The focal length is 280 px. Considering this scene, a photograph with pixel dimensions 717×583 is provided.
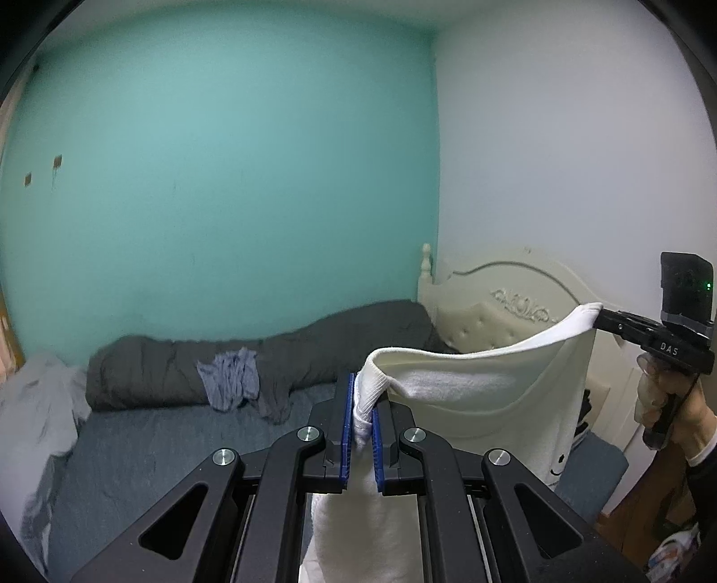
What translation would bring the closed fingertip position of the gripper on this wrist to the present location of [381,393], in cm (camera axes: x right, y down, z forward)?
(0.9, -0.1, -2.5)

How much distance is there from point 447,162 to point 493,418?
1.681 m

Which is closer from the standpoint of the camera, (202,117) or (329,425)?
(329,425)

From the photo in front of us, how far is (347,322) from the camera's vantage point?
4.574ft

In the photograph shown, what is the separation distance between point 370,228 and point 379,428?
1.471 m

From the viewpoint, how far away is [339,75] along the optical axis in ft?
3.649

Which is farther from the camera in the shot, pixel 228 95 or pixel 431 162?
pixel 431 162

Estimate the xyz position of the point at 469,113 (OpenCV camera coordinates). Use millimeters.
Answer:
(629, -1088, 1185)

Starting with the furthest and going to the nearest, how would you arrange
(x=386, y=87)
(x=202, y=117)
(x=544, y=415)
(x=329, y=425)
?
1. (x=386, y=87)
2. (x=202, y=117)
3. (x=544, y=415)
4. (x=329, y=425)

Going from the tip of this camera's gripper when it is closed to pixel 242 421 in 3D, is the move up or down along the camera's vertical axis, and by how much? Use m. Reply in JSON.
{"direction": "down", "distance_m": 0.418}

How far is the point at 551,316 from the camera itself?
93.7 cm

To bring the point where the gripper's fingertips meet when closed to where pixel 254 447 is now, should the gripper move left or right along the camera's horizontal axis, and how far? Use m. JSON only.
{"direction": "left", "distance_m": 0.371}

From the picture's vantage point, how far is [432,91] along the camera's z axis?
1.356 m

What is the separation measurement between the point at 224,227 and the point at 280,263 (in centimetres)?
34.0

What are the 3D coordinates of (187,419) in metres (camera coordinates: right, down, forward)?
(-0.690, 0.457, 0.894)

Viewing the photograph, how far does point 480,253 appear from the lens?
4.183 feet

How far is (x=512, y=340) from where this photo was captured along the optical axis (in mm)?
1131

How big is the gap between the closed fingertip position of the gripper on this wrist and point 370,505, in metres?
0.068

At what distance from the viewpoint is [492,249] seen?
47.21 inches

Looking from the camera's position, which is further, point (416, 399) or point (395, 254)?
point (395, 254)

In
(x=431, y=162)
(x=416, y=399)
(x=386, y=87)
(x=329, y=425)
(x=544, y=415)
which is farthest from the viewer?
(x=431, y=162)

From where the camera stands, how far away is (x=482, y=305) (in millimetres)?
1284

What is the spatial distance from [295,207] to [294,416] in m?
0.963

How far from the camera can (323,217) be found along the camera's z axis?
1351 millimetres

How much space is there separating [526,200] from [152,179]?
1.710 metres

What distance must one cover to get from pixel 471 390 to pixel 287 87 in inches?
59.88

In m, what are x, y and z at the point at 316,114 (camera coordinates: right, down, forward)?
(-0.216, -0.983, 1.152)
